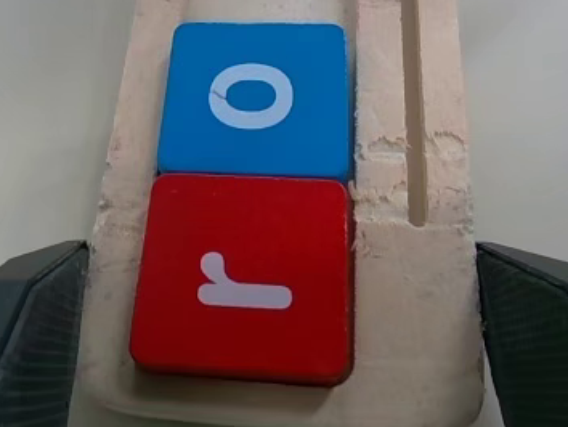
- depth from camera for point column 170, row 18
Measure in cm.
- about 12.2 centimeters
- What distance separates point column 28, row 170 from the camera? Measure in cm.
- about 12.1 centimeters
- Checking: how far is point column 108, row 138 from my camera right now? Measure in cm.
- about 12.6 centimeters
